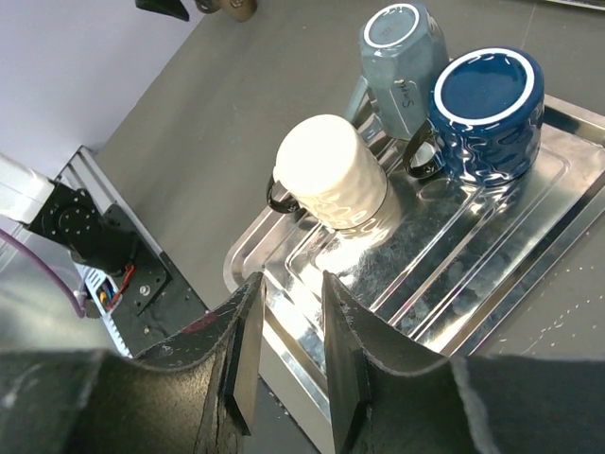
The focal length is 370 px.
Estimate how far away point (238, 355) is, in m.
0.078
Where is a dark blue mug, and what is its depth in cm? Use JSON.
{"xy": [484, 113], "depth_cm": 27.5}
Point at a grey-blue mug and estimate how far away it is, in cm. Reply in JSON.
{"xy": [402, 52], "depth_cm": 30.0}
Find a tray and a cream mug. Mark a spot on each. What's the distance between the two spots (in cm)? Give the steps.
Tray: pixel (473, 274), depth ≈ 32.0 cm
Cream mug: pixel (331, 170), depth ≈ 31.9 cm
Offset across the image ≈ 15.3 cm
Depth offset = 32.0 - 31.9 = 0.1 cm
Total distance = √(offset across the image² + depth offset²) = √(15.3² + 0.1²) = 15.3 cm
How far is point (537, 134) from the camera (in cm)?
29.5
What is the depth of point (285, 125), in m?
0.484
